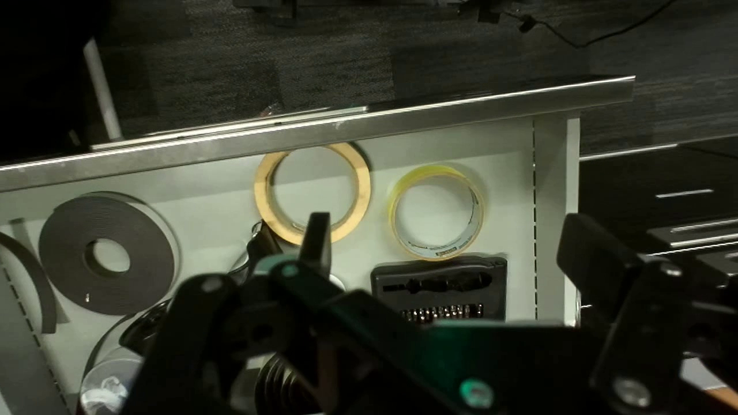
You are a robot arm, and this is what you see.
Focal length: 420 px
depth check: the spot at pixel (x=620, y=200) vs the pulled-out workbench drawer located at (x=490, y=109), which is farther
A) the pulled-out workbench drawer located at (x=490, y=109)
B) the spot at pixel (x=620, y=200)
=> B) the spot at pixel (x=620, y=200)
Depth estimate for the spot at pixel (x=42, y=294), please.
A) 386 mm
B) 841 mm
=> A) 386 mm
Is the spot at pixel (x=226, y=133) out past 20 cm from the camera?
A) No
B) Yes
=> B) Yes
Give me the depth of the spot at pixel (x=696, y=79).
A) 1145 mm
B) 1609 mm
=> A) 1145 mm
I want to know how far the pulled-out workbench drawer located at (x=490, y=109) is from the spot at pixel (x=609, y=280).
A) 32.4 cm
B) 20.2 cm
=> B) 20.2 cm
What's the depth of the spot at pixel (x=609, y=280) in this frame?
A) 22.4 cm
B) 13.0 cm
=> B) 13.0 cm
